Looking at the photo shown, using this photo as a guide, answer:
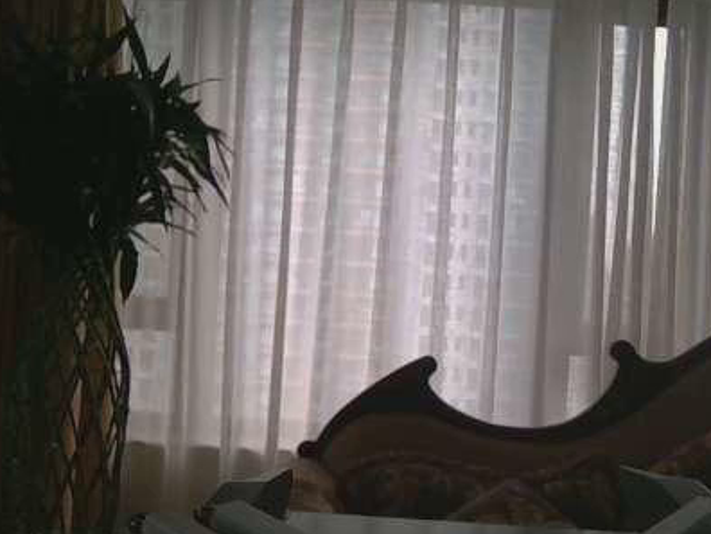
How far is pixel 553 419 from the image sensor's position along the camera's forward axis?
2.48 metres

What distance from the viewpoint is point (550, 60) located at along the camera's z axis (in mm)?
2572

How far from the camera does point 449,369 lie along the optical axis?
8.208ft

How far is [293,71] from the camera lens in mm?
2640

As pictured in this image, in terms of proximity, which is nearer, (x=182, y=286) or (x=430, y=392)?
(x=430, y=392)

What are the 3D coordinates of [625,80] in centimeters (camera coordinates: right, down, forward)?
(98.8, -68.3, 255.5)

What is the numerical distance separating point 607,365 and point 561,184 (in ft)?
2.22

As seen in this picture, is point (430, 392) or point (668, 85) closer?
point (430, 392)

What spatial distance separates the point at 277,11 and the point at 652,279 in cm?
167.7

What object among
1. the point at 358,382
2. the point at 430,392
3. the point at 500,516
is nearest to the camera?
the point at 500,516

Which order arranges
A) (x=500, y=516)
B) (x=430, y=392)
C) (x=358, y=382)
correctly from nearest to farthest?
(x=500, y=516)
(x=430, y=392)
(x=358, y=382)

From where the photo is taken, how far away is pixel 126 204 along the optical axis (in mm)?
1922

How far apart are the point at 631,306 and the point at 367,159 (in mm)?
1099

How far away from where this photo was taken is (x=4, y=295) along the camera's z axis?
2509mm

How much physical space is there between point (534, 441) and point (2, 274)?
185.4 cm

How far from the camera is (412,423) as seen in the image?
1.90 meters

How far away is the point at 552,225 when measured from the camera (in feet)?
8.31

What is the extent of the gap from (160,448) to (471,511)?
56.37 inches

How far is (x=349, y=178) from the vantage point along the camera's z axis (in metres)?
2.60

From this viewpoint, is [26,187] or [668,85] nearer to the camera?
[26,187]

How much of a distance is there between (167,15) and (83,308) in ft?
4.21

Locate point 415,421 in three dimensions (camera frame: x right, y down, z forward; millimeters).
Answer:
(165, 423, 1909)

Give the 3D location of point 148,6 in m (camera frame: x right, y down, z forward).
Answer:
(-0.747, -0.943, 2.720)
